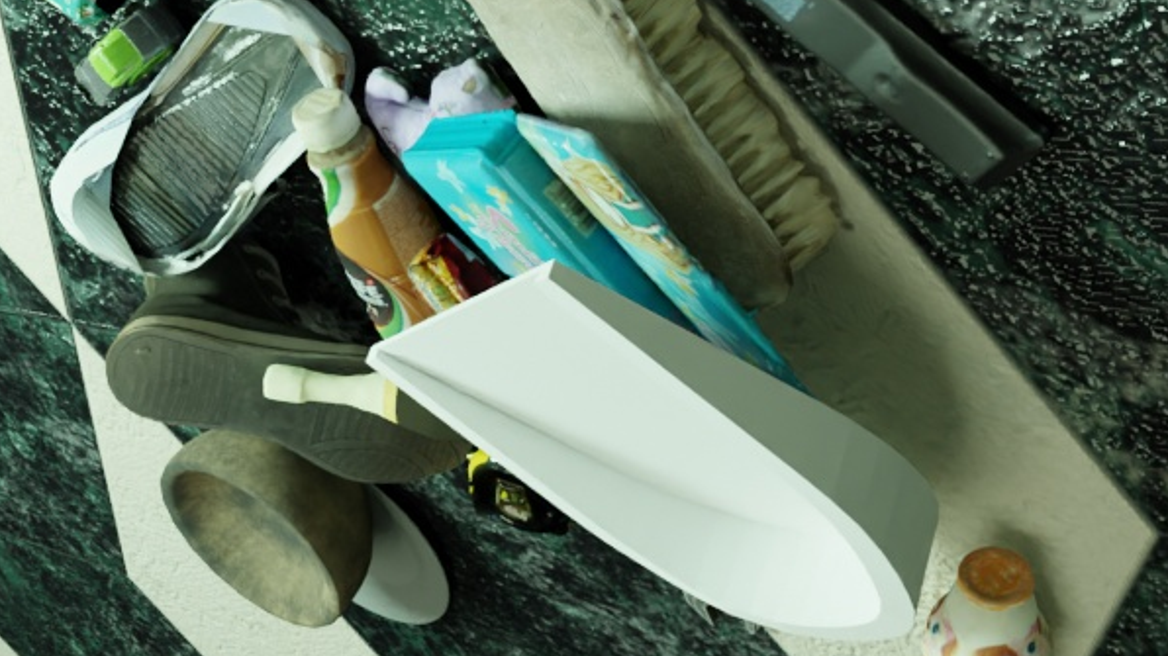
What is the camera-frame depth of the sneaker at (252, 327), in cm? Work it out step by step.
Opposite edges: (112, 341), (471, 447)
True span across the line of sight ≈ 23.5 cm
Span in pixels = √((471 − 112)² + (447 − 341)²) = 374 px
Focal length ≈ 1800 px
Depth = focal length × true span ÷ span in pixels = 1800 × 23.5 ÷ 374 = 113.1 cm
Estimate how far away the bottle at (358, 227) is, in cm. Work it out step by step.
Opposite edges: (317, 90), (428, 317)
True span across the line of sight ≈ 13.9 cm
Span in pixels = √((428 − 317)² + (317 − 90)²) = 253 px
Depth = focal length × true span ÷ span in pixels = 1800 × 13.9 ÷ 253 = 98.9 cm
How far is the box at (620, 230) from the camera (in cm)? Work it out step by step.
Opposite edges: (403, 156), (797, 386)
True span across the line of sight ≈ 21.4 cm
Span in pixels = √((797 − 403)² + (386 − 156)²) = 456 px
Depth = focal length × true span ÷ span in pixels = 1800 × 21.4 ÷ 456 = 84.5 cm
